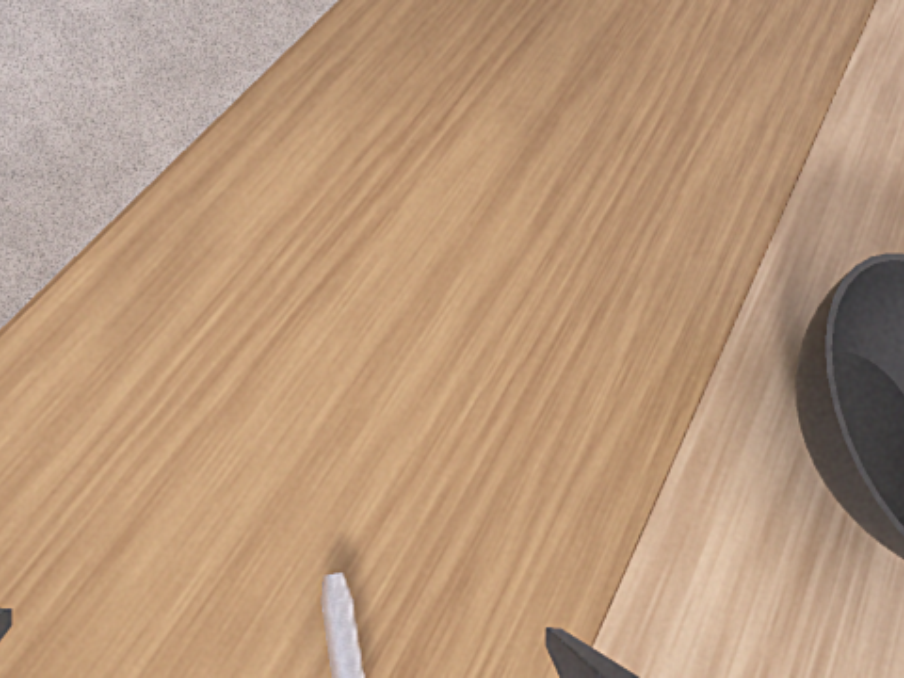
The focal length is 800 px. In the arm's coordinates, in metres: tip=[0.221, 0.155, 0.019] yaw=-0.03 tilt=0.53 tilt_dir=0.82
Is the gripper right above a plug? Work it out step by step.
Plug: pixel (341, 628)
Spot straight below the gripper: (201, 627)
Offset right in the picture ≈ 0.037 m
Offset up in the picture ≈ 0.001 m
Picture right, in the arm's axes = (cos(yaw), sin(yaw)) = (cos(-0.03), sin(-0.03)) = (1.000, -0.030)
Picture up, in the arm's axes = (-sin(yaw), cos(yaw)) = (0.030, 1.000)
Move = offset right × picture right + offset up × picture up = 0.037 × (1.000, -0.030) + 0.001 × (0.030, 1.000) = (0.037, 0.000) m
Goal = tip + move = (0.221, 0.155) + (0.037, 0.000) = (0.258, 0.155) m
Length of the move = √(0.037² + 0.000²) = 0.037 m
Lined up (within 0.02 m)? 0.037 ≥ 0.02, so no
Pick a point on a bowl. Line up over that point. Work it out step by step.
Bowl: pixel (878, 402)
Spot straight below the gripper: (201, 627)
Offset right in the picture ≈ 0.280 m
Offset up in the picture ≈ 0.101 m
Picture right, in the arm's axes = (cos(yaw), sin(yaw)) = (cos(-0.03), sin(-0.03)) = (1.000, -0.030)
Picture up, in the arm's axes = (-sin(yaw), cos(yaw)) = (0.030, 1.000)
Move = offset right × picture right + offset up × picture up = 0.280 × (1.000, -0.030) + 0.101 × (0.030, 1.000) = (0.283, 0.093) m
Goal = tip + move = (0.221, 0.155) + (0.283, 0.093) = (0.504, 0.248) m
Length of the move = √(0.283² + 0.093²) = 0.298 m
Lined up already (within 0.02 m)? 0.298 ≥ 0.02, so no
